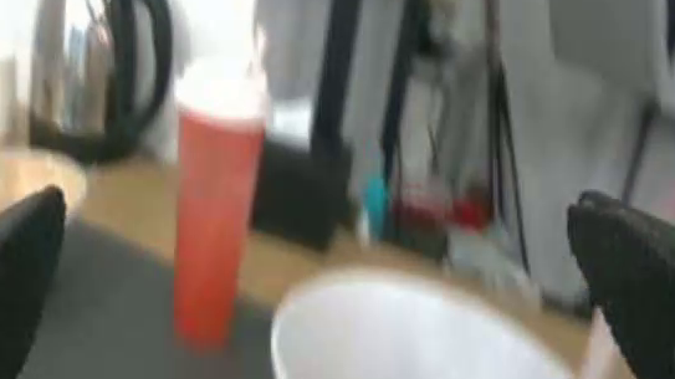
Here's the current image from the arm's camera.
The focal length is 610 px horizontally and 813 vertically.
<question>Find the distance between the red cup and the camera.</question>
<answer>19.9 inches</answer>
<question>For a two-finger grasp, how wide is the red cup?</question>
<answer>2.4 inches</answer>
<question>Quick one: depth of the white lid at column 224, row 88?</question>
<answer>20.2 inches</answer>
